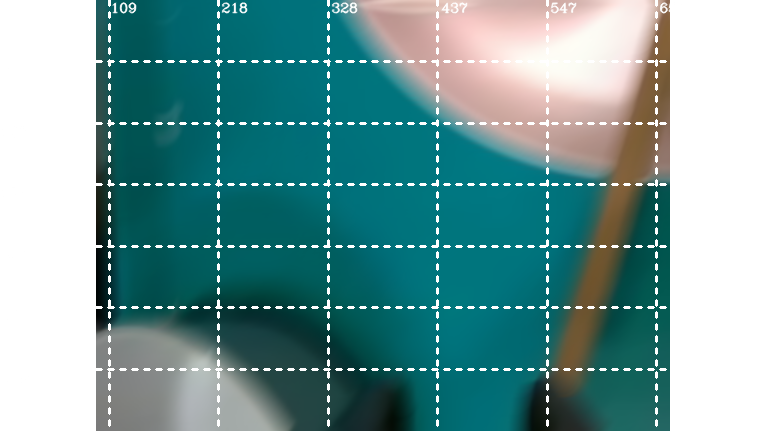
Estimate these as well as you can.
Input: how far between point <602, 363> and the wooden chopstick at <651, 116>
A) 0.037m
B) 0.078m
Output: B) 0.078m
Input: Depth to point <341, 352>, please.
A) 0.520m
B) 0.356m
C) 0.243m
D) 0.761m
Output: C) 0.243m
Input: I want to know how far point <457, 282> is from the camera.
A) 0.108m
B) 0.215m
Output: B) 0.215m
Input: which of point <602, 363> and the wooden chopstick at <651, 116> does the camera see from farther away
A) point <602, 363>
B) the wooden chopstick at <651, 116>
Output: A) point <602, 363>
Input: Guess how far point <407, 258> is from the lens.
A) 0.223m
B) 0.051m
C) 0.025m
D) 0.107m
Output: A) 0.223m
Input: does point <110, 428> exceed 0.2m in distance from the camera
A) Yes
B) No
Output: A) Yes
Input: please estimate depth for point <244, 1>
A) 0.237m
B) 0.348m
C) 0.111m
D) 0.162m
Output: A) 0.237m
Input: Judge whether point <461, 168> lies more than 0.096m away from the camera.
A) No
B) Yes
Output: B) Yes
